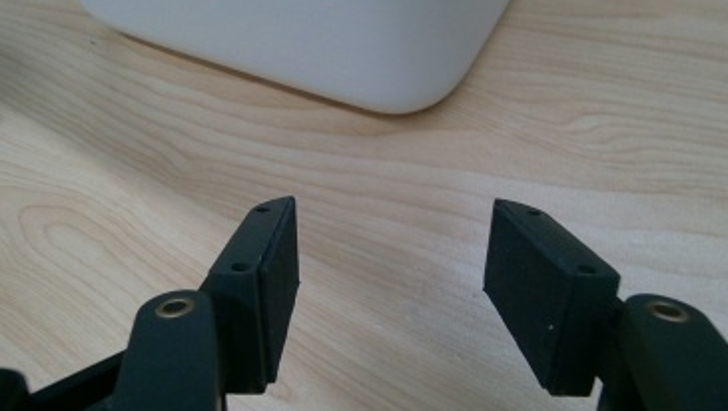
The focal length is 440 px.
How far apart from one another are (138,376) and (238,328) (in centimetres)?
2.1

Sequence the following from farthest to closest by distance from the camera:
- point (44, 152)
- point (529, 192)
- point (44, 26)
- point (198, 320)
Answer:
point (44, 26) → point (44, 152) → point (529, 192) → point (198, 320)

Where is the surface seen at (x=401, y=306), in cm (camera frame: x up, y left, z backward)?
(-3.8, -1.4, -16.2)

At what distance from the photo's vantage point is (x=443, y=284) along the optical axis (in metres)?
0.163

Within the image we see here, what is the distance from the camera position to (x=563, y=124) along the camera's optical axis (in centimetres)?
18.9

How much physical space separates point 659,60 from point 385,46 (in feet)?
0.426

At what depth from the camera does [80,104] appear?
0.814 ft

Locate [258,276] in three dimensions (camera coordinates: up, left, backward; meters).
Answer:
(-0.012, 0.018, -0.074)

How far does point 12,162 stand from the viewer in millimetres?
234

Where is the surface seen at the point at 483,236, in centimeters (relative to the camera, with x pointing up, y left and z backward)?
(-1.2, -4.7, -17.0)

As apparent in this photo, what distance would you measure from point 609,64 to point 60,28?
1.096ft

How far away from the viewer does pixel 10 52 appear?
28.7cm

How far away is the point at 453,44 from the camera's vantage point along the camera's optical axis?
16.8 centimetres

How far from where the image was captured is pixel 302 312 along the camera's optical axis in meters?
0.166

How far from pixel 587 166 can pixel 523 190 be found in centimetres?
2.8

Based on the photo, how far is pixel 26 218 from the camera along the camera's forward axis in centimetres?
21.3

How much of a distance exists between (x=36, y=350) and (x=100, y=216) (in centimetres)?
6.3

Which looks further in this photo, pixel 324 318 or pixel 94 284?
pixel 94 284

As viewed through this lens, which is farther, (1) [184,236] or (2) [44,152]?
(2) [44,152]

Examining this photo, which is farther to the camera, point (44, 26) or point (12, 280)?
point (44, 26)

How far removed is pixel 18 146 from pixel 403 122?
0.705 ft

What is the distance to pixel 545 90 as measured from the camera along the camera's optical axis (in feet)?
0.653

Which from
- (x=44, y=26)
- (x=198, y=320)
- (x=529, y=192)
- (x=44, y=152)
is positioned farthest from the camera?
(x=44, y=26)
